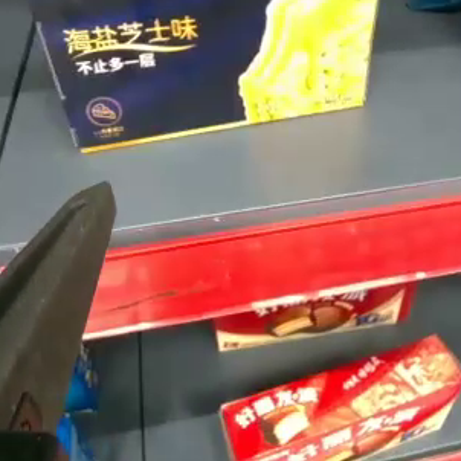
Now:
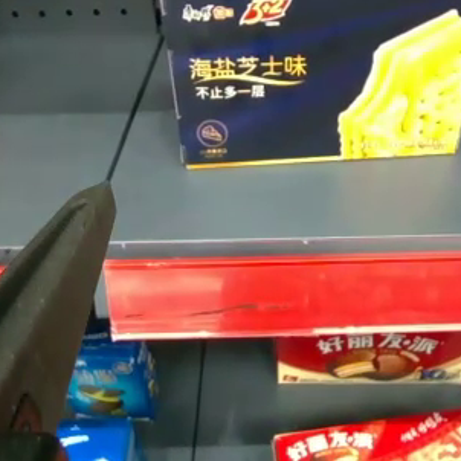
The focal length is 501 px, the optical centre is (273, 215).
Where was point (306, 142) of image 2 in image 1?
[207, 110]
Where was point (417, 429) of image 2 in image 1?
[357, 375]
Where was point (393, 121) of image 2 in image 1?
[295, 79]
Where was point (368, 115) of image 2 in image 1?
[269, 75]
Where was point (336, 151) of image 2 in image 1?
[241, 117]
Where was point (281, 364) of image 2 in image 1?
[220, 332]
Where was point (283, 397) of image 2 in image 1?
[226, 364]
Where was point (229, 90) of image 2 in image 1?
[115, 62]
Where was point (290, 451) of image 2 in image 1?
[238, 417]
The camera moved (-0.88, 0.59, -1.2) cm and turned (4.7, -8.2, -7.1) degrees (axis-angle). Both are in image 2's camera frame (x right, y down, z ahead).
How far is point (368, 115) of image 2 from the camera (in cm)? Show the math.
In image 1: (269, 75)
Lens distortion: small
With the camera's turn undone = (269, 75) rotated by (-4.7, 8.2, 7.1) degrees = (355, 122)
Disparity in x = 355 - 368 = -13 px
Pixels from centre = 355 - 273 = 82 px
Depth = (focal length × move right - pixels from centre × move ahead) / disparity = (501 × (-0.88) - 82 × (-1.2)) / (-13) = (-440.88 - (-98.4)) / (-13) = -342.48 / (-13) = 26.3 cm
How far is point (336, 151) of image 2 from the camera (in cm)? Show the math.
In image 1: (241, 117)
Lens distortion: small
With the camera's turn undone = (241, 117) rotated by (-4.7, 8.2, 7.1) degrees = (322, 160)
Disparity in x = 322 - 336 = -14 px
Pixels from centre = 322 - 273 = 49 px
Depth = (focal length × move right - pixels from centre × move ahead) / disparity = (501 × (-0.88) - 49 × (-1.2)) / (-14) = (-440.88 - (-58.8)) / (-14) = -382.08 / (-14) = 27.3 cm
